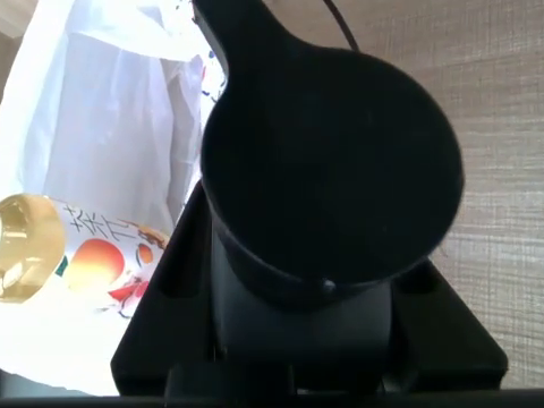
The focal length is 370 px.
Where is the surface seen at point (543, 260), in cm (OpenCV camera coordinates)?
(14.0, 2.9, 19.9)

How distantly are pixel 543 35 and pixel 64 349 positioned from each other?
36.8 centimetres

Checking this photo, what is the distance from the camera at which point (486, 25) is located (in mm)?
256

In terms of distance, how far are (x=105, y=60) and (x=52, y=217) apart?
17.8 centimetres

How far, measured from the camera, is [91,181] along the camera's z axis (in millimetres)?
347

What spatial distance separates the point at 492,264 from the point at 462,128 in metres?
0.086

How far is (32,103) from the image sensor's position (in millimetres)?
304

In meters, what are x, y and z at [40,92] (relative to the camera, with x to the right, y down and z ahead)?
(-0.202, -0.097, 0.305)

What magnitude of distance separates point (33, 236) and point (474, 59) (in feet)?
0.993

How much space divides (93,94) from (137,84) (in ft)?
0.138

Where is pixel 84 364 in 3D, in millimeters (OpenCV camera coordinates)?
(-131, 113, 248)

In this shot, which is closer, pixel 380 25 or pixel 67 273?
pixel 67 273

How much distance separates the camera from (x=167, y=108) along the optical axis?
14.42 inches

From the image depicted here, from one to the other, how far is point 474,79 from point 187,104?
0.246 m

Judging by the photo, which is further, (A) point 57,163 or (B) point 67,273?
(A) point 57,163

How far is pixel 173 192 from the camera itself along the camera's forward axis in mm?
347

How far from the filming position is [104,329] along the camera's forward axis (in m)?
0.238

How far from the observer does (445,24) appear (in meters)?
0.270

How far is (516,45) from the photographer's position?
0.242 meters

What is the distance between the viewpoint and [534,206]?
208 millimetres

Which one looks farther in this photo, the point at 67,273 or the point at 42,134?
the point at 42,134
